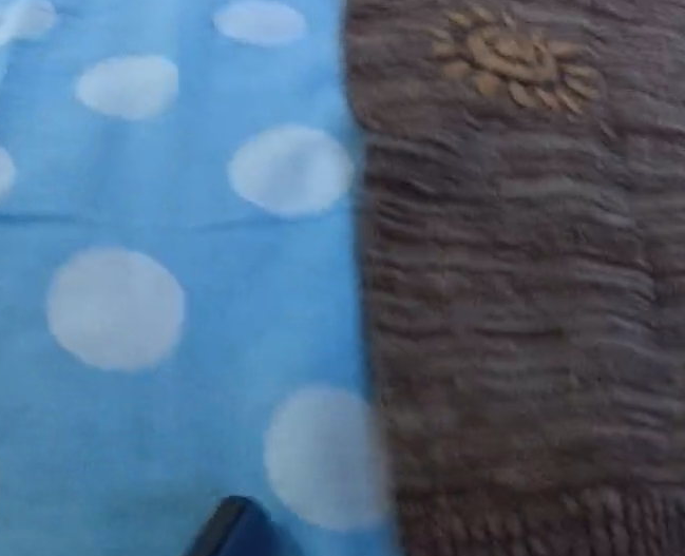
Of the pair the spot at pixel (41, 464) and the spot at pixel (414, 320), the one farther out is the spot at pixel (414, 320).
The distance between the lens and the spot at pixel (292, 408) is 13 cm.
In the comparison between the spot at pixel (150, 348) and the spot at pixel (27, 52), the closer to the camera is the spot at pixel (150, 348).
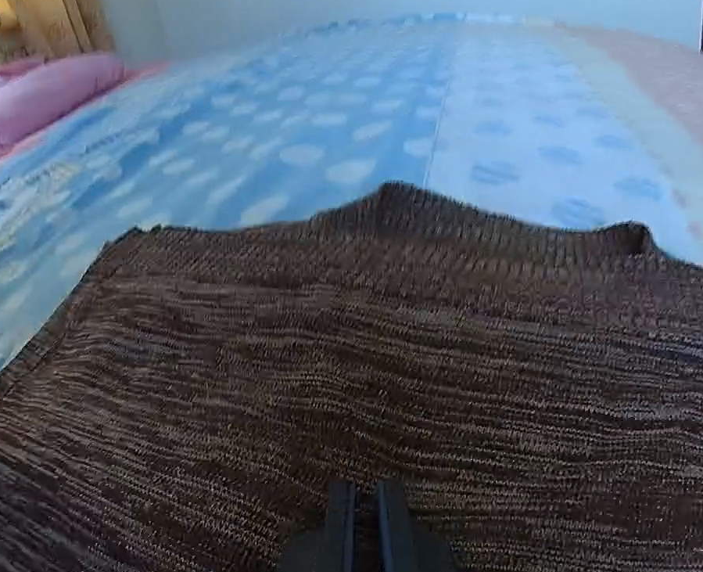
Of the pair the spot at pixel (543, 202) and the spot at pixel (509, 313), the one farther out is the spot at pixel (543, 202).
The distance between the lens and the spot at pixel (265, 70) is 64 cm.
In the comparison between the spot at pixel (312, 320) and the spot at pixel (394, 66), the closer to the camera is the spot at pixel (312, 320).
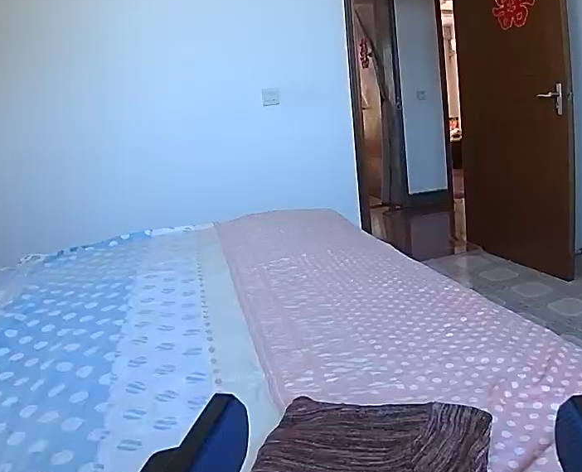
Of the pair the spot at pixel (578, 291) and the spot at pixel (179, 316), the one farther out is the spot at pixel (578, 291).
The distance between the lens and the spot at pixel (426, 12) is 425 cm.
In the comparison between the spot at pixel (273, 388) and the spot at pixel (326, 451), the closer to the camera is the spot at pixel (326, 451).
